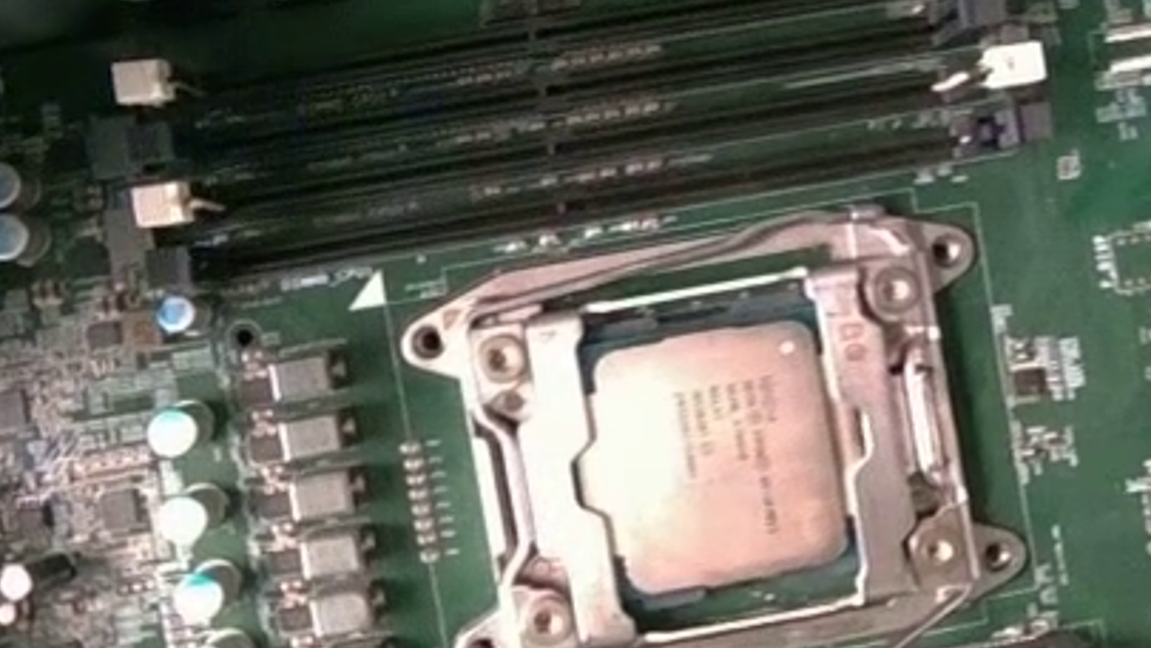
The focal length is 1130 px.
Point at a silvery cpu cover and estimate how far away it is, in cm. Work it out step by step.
Position in the image: (913, 407)
Edges: (480, 491), (952, 414)
Size in pixels = √((952 - 480)² + (491 - 414)²) = 478 px
Real size ≈ 8.4 cm
Depth = focal length × real size / size in pixels = 1130 × 8.4 / 478 = 19.9 cm
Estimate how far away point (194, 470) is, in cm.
19.8
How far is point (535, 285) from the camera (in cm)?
19.9
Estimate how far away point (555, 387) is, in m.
0.19
